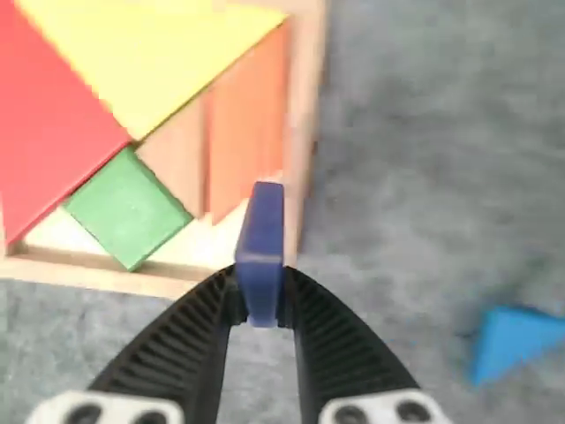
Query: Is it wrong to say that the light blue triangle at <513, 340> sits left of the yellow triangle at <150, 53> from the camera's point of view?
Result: yes
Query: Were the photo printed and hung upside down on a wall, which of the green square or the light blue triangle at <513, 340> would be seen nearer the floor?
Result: the green square
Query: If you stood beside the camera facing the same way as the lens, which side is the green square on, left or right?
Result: left
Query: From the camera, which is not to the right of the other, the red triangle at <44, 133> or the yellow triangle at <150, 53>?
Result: the red triangle
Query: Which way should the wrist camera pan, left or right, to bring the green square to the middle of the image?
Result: left
